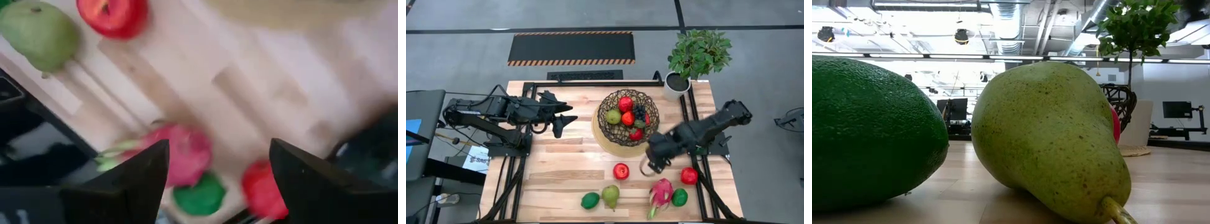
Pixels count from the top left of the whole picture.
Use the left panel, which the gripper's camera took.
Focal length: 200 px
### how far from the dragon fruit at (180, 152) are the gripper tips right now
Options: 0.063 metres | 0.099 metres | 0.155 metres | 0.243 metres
0.155 metres

